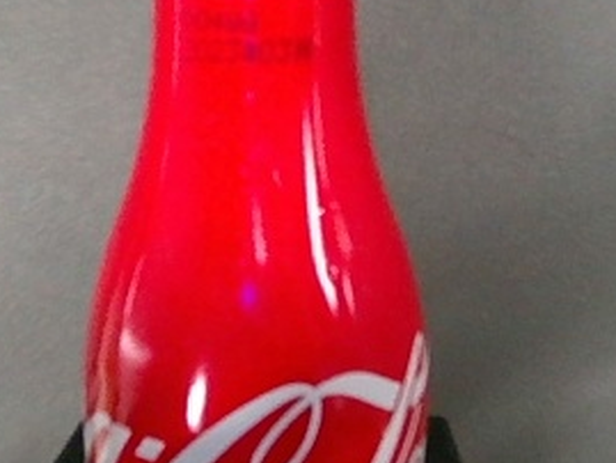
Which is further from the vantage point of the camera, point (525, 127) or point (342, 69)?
point (525, 127)

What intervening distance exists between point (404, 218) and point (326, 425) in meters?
0.080

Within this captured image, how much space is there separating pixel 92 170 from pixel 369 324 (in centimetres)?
9.2

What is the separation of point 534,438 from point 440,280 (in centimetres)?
4.2

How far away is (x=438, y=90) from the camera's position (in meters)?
0.176

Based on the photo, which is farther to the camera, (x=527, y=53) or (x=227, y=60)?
(x=527, y=53)

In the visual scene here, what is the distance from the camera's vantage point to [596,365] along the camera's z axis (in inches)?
7.52

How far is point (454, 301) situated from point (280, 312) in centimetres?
8.8

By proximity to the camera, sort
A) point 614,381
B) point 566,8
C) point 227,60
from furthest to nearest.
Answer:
point 614,381 > point 566,8 > point 227,60

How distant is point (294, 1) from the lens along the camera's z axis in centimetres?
10.7

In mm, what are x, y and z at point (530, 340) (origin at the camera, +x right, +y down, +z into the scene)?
(47, 23, 190)

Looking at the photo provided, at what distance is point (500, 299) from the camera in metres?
0.188

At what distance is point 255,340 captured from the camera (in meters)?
0.107

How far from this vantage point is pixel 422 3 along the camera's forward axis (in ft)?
0.562

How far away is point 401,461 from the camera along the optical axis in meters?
0.119

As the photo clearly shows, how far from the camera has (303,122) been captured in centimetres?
10.9

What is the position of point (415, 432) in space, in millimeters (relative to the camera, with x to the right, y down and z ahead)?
(15, 27, 123)

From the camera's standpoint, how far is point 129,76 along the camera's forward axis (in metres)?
0.178

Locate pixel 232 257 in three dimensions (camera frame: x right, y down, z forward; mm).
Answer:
(-9, 3, 108)

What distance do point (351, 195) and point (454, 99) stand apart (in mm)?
71

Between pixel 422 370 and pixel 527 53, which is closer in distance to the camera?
pixel 422 370

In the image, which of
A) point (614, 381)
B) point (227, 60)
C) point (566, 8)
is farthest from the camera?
point (614, 381)

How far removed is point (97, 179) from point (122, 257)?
73 mm
